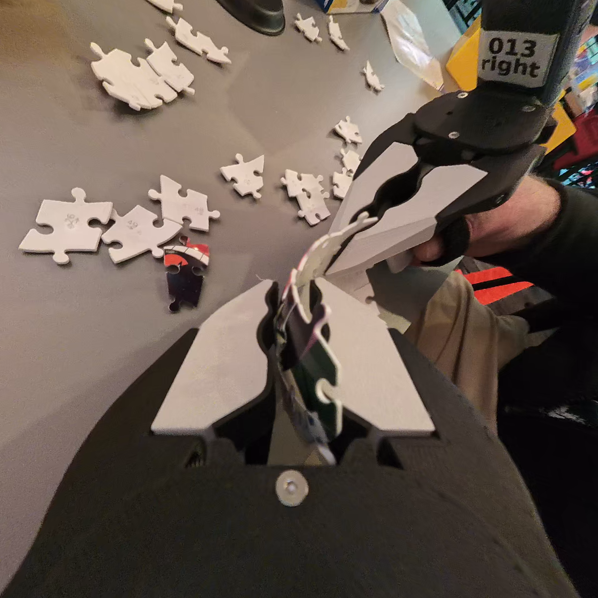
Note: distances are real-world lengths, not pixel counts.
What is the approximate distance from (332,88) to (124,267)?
29.9 centimetres

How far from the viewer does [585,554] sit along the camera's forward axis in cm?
18.4

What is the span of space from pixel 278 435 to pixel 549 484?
0.232 metres

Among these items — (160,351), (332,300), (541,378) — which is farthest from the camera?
(541,378)

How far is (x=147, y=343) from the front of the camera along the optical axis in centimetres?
13.1

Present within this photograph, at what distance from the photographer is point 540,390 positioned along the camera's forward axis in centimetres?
25.9

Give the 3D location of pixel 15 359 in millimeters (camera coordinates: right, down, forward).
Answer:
(-115, 25, 104)

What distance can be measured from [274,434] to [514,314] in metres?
0.483

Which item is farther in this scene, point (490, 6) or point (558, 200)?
point (558, 200)

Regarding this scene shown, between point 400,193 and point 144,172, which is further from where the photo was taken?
point 400,193

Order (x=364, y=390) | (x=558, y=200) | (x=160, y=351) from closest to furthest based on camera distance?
(x=364, y=390) → (x=160, y=351) → (x=558, y=200)

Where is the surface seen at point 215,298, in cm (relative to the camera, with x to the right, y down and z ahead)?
(-5.0, 0.0, 15.7)

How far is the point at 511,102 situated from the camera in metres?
0.166

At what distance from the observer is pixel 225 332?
0.091 metres

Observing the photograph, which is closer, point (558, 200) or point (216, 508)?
point (216, 508)

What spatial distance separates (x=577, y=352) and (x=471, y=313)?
0.109m

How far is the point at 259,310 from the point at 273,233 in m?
0.106

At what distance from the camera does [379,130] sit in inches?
12.94

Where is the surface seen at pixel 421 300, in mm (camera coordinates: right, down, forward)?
(122, 2, 269)

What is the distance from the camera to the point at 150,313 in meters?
0.136

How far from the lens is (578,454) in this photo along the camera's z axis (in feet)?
0.686

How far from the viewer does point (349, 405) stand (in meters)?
0.068

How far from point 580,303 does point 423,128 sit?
25.6cm
